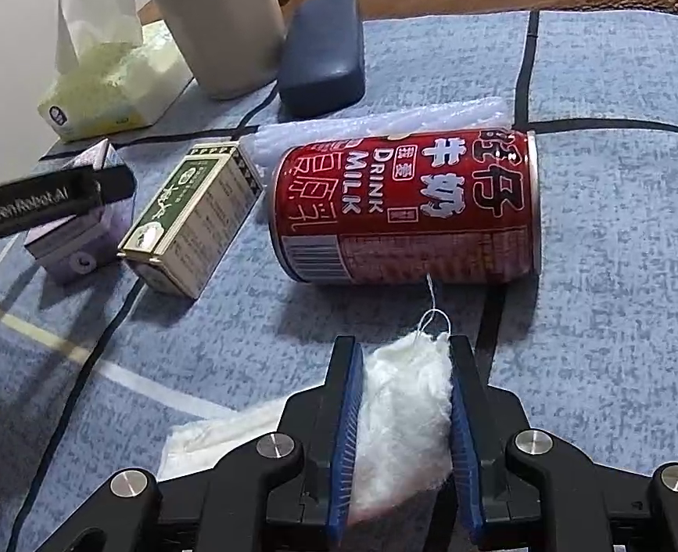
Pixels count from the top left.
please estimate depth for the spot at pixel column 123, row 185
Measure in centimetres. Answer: 20.1
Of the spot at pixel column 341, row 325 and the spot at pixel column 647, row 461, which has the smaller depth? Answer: spot at pixel column 647, row 461
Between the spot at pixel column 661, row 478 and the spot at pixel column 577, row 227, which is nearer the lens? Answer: spot at pixel column 661, row 478
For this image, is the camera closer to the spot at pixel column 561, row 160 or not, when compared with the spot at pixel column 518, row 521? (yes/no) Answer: no
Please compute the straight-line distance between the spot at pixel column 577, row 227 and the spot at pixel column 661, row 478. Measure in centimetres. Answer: 11.5
